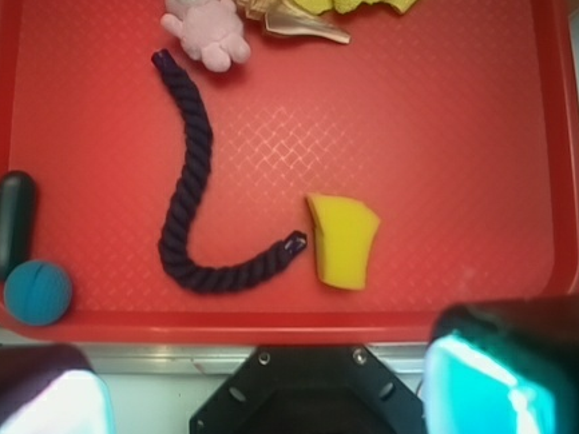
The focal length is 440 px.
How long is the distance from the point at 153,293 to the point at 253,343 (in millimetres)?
72

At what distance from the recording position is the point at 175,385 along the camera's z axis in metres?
0.277

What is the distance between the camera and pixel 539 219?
0.302m

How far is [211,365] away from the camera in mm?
280

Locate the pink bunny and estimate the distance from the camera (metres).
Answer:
[202,15], 0.268 metres

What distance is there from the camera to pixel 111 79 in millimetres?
289

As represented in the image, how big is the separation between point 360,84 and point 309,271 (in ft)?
0.430

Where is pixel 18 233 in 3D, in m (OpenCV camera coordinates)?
(-0.171, 0.010, 0.266)

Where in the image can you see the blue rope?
[190,155]

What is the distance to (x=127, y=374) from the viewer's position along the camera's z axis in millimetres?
276

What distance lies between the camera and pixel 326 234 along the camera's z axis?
0.279 metres

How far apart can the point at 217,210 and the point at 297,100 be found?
0.091 metres

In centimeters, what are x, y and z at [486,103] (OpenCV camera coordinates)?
(13.7, -7.9, 30.6)

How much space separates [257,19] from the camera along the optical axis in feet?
0.922

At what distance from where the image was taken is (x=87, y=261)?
0.279 metres

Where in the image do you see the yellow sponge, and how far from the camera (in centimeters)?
[342,241], 28.0 centimeters

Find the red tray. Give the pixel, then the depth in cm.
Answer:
[440, 115], 30.3 cm

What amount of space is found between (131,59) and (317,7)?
13.1 centimetres
